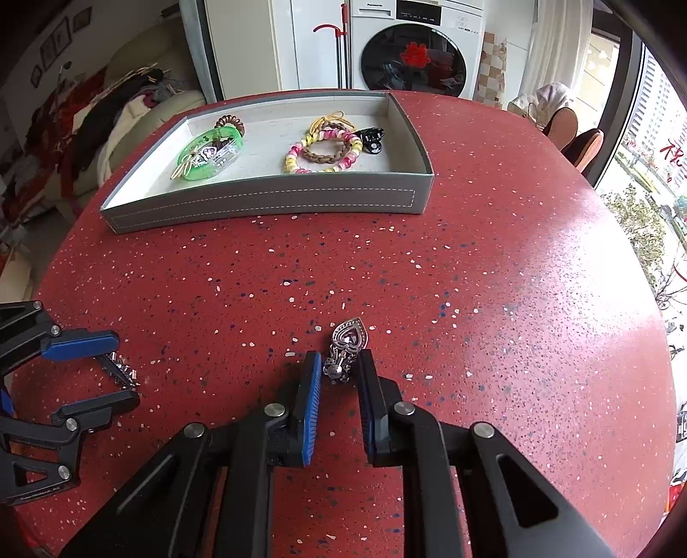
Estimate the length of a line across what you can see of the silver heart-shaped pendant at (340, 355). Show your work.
True span: about 3.4 cm
Edge pixels: (329, 377), (360, 319)
Span in the image = sqrt((360 - 329)^2 + (377 - 319)^2) = 66 px
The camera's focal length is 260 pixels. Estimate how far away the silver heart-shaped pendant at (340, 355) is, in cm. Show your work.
Distance from the camera = focal length * true span / span in the image = 260 * 3.4 / 66 = 13.4 cm
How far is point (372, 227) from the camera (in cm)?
17.8
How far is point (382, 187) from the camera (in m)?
0.163
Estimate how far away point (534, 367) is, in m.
0.120
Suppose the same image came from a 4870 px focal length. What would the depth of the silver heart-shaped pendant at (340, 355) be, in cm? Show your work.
Distance from the camera = focal length * true span / span in the image = 4870 * 3.4 / 66 = 250.9 cm
